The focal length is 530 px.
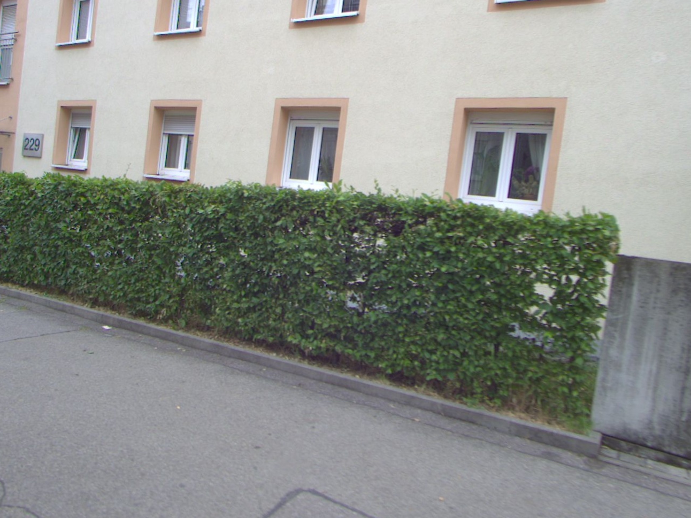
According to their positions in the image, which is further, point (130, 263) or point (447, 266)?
point (130, 263)

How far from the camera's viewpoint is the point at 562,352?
388 centimetres

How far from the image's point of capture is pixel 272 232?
5125mm

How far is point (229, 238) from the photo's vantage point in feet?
17.5

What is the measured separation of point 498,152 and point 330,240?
136 inches

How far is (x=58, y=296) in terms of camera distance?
7.08m

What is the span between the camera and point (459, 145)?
6990 millimetres

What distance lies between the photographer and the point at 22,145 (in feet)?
39.4

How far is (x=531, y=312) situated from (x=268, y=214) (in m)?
2.53

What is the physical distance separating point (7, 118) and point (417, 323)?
12207mm

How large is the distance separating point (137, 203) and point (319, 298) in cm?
270

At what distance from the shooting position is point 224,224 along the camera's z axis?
533 cm

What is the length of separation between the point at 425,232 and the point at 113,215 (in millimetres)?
3897

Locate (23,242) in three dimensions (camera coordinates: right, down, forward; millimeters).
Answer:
(-4500, -214, 7241)

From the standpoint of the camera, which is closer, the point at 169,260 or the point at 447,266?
the point at 447,266

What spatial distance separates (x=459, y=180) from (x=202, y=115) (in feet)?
15.7

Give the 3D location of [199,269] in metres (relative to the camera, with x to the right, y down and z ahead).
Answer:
(-1.55, 0.11, 5.55)

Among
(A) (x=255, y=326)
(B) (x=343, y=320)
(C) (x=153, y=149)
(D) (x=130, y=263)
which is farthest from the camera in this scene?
(C) (x=153, y=149)

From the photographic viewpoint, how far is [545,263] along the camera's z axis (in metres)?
3.91

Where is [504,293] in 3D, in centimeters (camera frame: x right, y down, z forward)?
(120, 25, 405)

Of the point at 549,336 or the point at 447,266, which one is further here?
the point at 447,266

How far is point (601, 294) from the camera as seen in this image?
378cm

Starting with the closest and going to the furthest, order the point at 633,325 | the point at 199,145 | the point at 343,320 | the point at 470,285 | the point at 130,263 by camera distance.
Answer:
the point at 633,325
the point at 470,285
the point at 343,320
the point at 130,263
the point at 199,145
